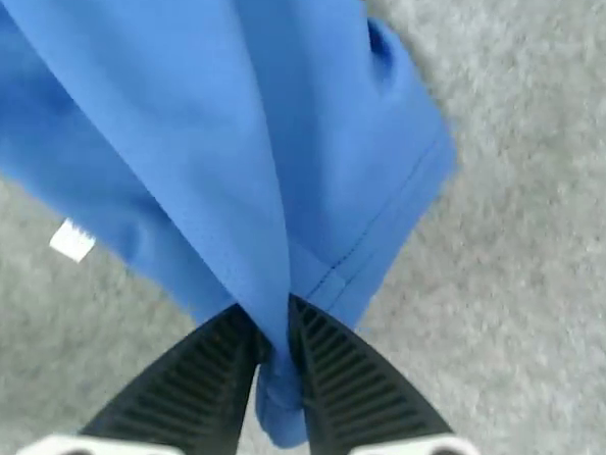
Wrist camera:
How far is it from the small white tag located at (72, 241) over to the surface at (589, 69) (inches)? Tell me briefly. Roughly 10.0 in.
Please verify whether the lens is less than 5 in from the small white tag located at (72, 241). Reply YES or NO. NO
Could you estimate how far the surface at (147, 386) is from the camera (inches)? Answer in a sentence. The camera is 3.5 in from the surface at (147, 386).
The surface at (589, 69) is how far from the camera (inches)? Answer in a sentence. The surface at (589, 69) sits about 8.8 in away.
